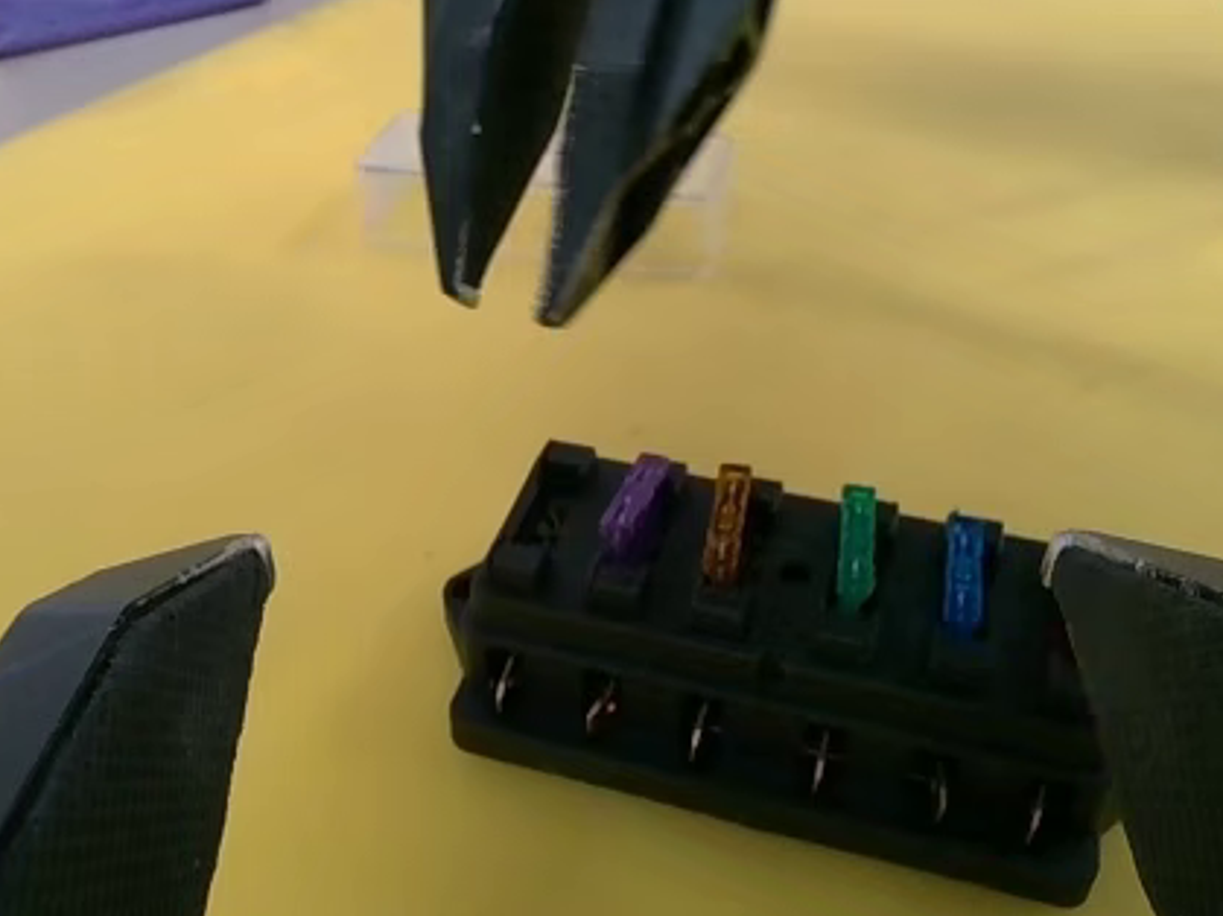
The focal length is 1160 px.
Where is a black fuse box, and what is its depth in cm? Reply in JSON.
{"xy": [874, 730], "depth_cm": 15.7}
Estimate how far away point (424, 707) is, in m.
0.19
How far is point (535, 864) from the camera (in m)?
0.17
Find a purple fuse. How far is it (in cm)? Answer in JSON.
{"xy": [631, 517], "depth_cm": 17.2}
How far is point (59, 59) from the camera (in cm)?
45.6
